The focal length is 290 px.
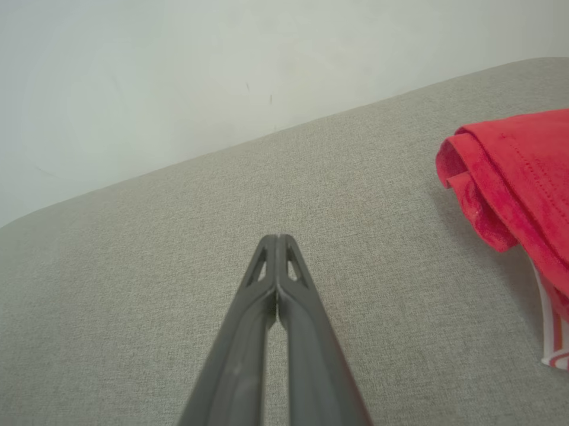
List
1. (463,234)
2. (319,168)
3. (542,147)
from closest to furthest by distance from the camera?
(542,147)
(463,234)
(319,168)

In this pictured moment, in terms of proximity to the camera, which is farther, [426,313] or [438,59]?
[438,59]

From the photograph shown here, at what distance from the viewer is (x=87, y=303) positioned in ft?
0.851

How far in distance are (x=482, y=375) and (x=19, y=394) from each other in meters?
0.322

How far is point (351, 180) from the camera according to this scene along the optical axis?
26.5cm

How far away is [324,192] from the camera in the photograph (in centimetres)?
26.3

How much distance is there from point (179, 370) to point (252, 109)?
0.463m

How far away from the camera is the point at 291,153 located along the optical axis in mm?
338

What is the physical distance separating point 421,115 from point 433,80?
9.69 inches

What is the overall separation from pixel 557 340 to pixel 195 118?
1.889 feet

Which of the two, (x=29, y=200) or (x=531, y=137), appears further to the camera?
(x=29, y=200)

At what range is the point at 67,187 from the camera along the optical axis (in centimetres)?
67.8

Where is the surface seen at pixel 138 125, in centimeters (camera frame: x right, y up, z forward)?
(-28.7, 17.2, 57.3)

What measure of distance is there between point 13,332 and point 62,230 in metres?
0.154

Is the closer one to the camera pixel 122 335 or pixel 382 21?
pixel 122 335

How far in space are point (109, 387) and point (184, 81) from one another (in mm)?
479

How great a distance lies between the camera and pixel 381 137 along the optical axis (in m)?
0.304

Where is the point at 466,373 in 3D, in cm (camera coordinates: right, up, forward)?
(9.2, -8.1, 14.4)

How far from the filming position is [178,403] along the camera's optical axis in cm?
18.1

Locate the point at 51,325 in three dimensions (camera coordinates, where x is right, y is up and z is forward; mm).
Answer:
(-207, -100, 256)

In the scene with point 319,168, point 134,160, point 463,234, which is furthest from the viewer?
point 134,160

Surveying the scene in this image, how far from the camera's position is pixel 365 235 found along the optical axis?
0.215 metres

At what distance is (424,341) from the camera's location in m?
0.160
